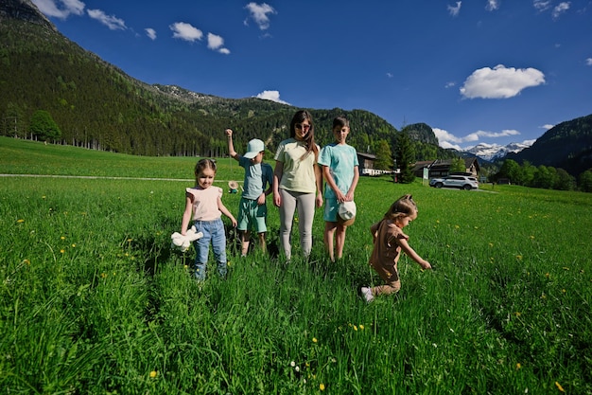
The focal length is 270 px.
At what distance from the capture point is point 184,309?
234 cm

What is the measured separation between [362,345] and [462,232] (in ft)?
19.8

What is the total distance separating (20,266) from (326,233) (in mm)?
3581

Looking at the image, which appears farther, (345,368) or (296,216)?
(296,216)

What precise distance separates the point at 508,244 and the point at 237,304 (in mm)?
5811

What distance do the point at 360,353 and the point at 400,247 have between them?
1468mm

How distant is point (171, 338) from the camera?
2018 mm

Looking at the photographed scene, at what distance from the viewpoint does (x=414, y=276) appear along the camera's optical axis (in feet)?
11.7

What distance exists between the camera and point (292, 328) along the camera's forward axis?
2248 millimetres

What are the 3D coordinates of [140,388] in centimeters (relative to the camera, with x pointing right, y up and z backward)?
(-93, -114, -160)

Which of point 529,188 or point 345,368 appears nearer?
point 345,368

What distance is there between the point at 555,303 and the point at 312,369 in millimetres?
2941

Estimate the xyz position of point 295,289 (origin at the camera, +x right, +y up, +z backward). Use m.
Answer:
(-0.01, -1.00, -2.91)

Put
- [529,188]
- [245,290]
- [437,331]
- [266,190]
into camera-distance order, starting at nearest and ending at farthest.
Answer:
[437,331], [245,290], [266,190], [529,188]

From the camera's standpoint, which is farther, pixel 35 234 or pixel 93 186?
pixel 93 186

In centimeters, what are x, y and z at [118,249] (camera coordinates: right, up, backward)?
(-249, -73, -376)

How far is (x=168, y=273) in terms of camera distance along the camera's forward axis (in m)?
2.88

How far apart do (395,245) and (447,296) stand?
73 cm

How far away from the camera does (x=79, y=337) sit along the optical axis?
1823mm

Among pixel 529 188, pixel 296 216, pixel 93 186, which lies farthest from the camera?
pixel 529 188

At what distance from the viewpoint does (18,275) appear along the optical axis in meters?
2.48

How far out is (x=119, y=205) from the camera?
8.07 meters

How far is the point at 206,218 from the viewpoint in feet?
11.4
